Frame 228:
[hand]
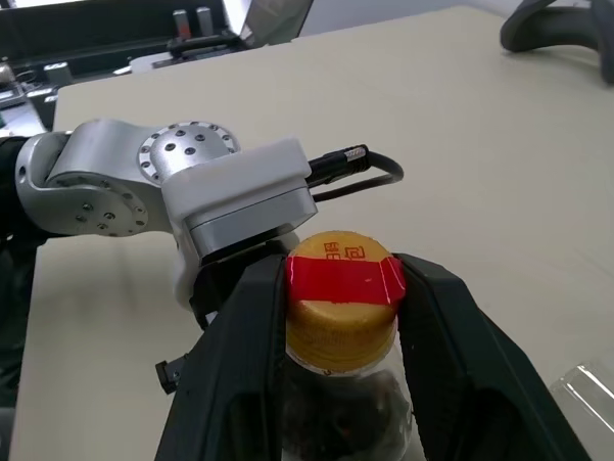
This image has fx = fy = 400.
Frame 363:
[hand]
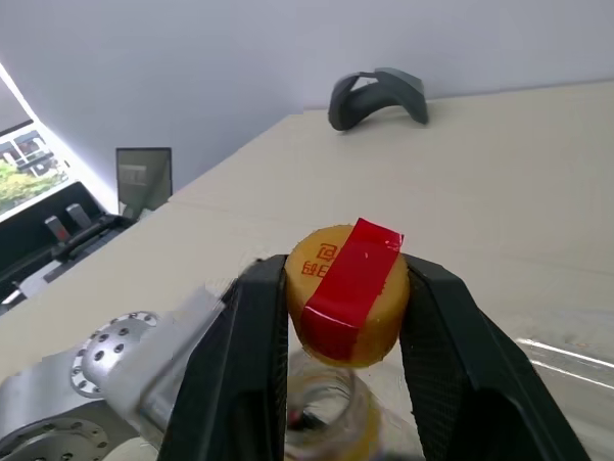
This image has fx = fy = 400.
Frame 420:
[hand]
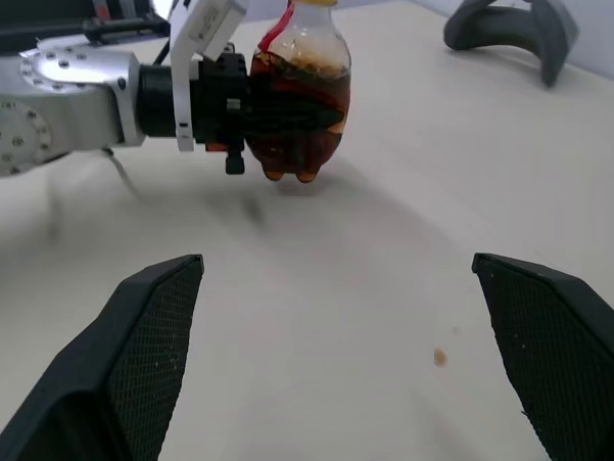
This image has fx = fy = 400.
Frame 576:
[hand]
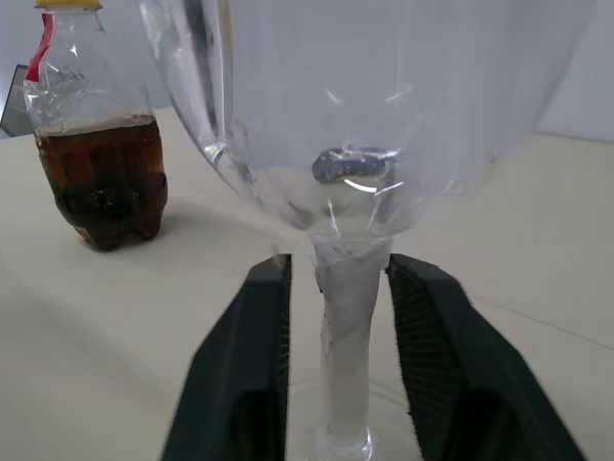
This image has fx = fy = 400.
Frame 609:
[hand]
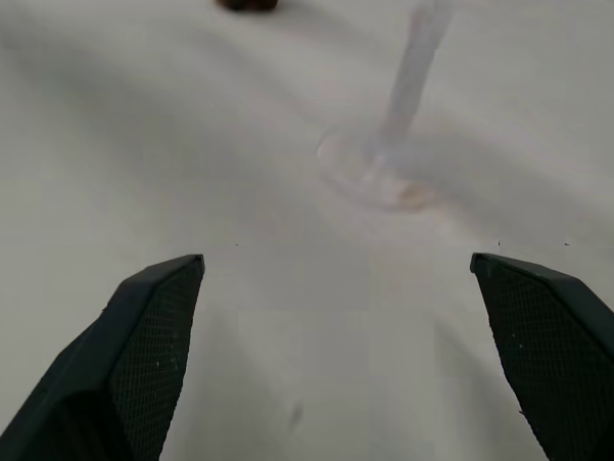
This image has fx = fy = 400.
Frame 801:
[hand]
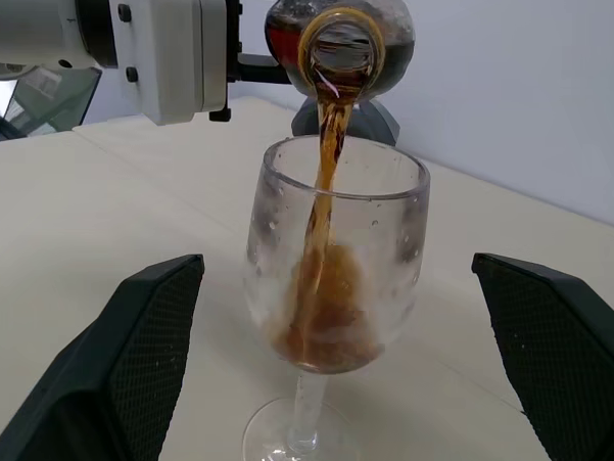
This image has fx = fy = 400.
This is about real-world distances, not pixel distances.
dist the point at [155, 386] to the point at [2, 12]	186 millimetres
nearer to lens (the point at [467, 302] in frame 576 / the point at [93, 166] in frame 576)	the point at [467, 302] in frame 576
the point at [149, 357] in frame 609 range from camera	68 millimetres
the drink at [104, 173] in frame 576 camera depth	265 millimetres
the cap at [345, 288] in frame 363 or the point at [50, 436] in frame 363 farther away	the point at [50, 436] in frame 363
